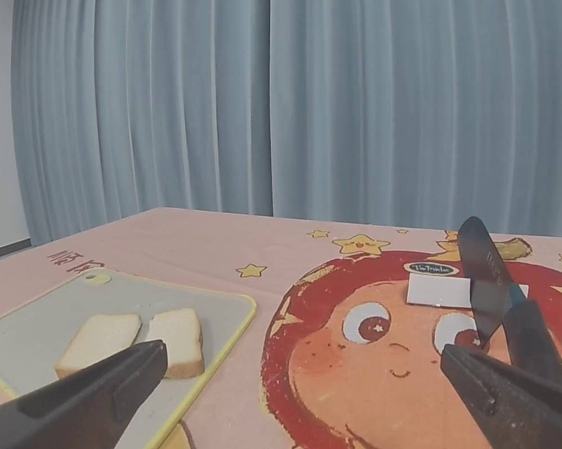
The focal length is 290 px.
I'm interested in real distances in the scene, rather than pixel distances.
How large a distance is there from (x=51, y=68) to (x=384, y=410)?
2689 mm

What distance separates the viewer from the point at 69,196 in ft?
6.343

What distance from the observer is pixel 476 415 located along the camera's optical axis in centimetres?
7.0

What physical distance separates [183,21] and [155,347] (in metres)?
1.409

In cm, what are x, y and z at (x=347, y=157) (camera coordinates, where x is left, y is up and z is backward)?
(-22.8, 23.1, -97.6)

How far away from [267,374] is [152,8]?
157.3 cm

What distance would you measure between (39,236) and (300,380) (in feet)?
10.950

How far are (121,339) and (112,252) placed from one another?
261mm

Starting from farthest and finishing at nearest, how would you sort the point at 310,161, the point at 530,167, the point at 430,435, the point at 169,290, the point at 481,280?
the point at 310,161
the point at 530,167
the point at 169,290
the point at 481,280
the point at 430,435

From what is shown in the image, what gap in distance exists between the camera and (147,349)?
0.299ft

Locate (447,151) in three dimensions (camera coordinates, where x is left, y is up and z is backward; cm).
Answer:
(-51.7, 22.5, -80.7)

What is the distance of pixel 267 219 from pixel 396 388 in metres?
0.423

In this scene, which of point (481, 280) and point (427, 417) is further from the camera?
point (481, 280)

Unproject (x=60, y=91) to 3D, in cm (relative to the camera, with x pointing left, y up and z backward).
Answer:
(158.3, 90.8, -168.3)

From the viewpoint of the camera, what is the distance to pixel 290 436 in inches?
5.77

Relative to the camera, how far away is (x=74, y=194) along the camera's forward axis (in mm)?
1880

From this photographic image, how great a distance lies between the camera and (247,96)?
1.035 m

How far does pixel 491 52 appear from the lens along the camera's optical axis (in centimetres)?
65.3

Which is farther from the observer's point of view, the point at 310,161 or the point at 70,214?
the point at 70,214

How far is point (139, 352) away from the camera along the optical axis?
0.288ft

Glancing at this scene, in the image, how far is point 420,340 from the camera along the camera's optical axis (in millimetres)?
213

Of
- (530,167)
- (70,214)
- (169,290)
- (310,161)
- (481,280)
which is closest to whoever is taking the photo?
(481,280)

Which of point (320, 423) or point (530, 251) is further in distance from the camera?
point (530, 251)
